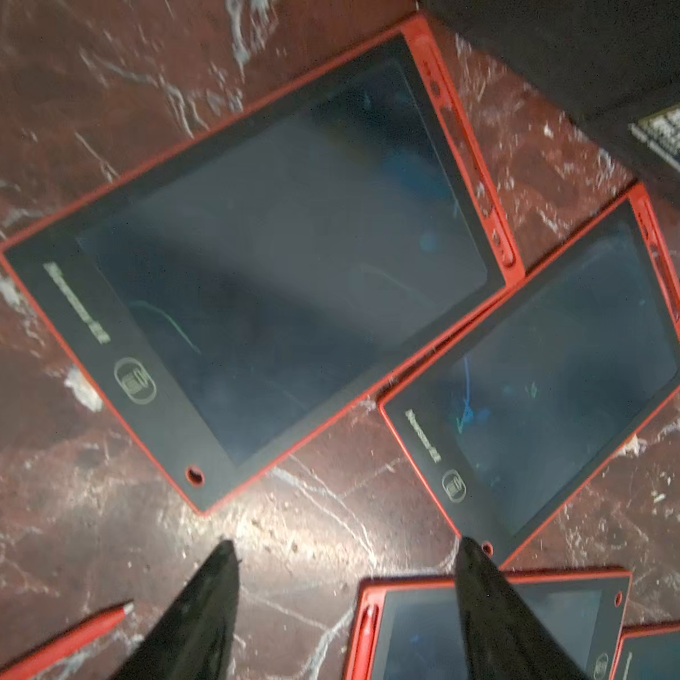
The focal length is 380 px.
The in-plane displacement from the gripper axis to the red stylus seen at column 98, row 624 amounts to 11.9 cm to the left and 11.0 cm down.
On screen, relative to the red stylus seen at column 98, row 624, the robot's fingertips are higher.
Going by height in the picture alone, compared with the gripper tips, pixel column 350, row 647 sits lower.
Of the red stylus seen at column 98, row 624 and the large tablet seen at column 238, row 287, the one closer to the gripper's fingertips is the large tablet.
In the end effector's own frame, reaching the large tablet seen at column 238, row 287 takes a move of 5.1 cm to the left, 2.6 cm up and 11.1 cm forward.
